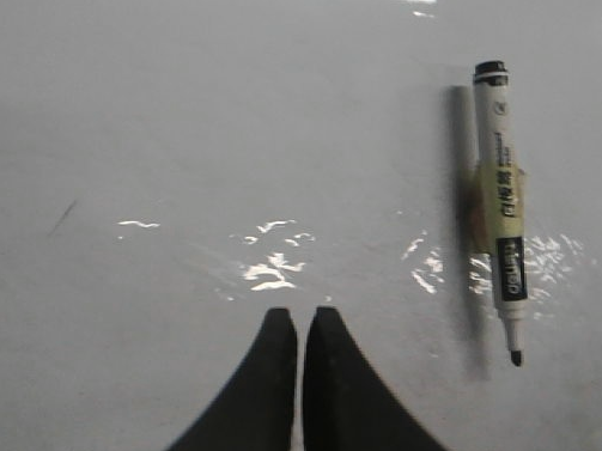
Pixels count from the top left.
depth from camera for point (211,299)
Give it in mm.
240 millimeters
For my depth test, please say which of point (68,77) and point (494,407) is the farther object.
Point (494,407)
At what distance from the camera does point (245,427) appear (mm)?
76 millimeters
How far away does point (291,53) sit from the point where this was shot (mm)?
246 millimeters
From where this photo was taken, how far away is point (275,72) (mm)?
244 millimeters
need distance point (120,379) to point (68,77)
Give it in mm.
116 millimeters
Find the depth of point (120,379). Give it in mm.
231 millimeters
